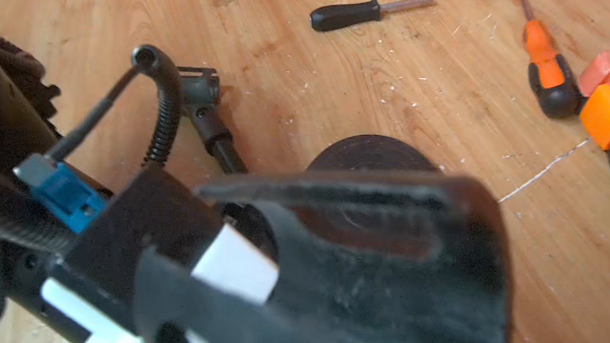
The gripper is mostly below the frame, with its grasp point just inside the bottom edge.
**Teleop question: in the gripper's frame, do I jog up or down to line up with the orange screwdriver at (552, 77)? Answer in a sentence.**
Move down.

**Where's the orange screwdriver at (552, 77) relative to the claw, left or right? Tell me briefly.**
My answer: right.

